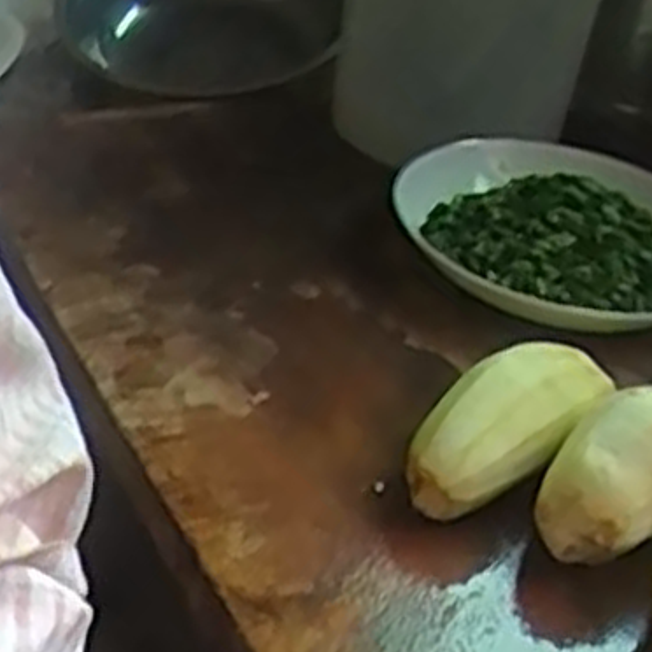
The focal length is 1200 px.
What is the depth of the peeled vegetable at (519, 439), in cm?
55.2
